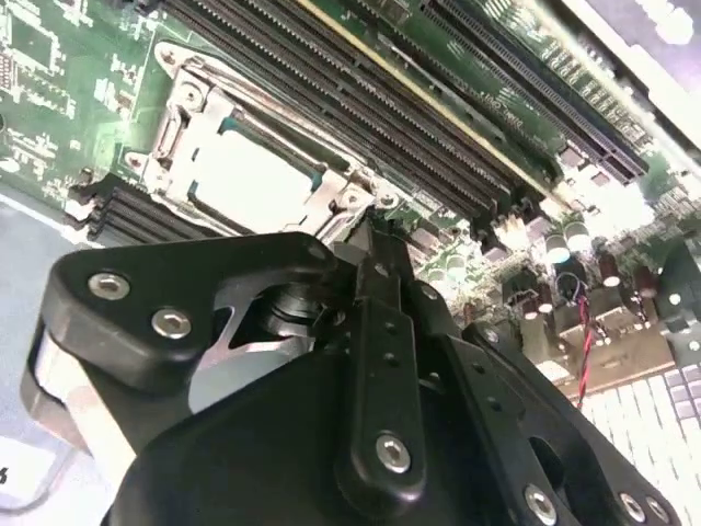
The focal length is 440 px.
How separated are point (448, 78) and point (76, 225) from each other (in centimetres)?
17.3

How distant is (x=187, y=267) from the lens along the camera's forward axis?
8.3cm

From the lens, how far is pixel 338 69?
139 millimetres

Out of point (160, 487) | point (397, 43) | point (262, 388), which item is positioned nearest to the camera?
point (160, 487)

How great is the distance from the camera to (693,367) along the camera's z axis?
157mm

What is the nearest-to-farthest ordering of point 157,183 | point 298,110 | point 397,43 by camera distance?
1. point 397,43
2. point 298,110
3. point 157,183

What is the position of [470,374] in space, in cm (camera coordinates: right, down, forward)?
(2.4, 2.3, 8.7)

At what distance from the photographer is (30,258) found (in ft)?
0.672

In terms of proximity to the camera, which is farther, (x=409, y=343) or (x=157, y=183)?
(x=157, y=183)

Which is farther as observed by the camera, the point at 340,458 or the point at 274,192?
the point at 274,192

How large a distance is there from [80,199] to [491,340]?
0.580ft

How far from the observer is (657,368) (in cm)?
16.6

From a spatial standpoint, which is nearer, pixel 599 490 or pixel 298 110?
pixel 599 490

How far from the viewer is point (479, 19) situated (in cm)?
11.6

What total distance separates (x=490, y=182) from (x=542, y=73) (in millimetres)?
43

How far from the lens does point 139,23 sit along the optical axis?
142 millimetres

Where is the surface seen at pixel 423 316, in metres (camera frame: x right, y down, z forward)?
(0.019, 0.014, 0.110)

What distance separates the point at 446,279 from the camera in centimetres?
19.8

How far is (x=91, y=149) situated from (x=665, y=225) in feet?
0.765

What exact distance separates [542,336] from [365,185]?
10.7cm

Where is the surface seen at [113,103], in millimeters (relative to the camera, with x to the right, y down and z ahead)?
(-91, -61, 167)

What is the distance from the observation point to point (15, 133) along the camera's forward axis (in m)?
0.188
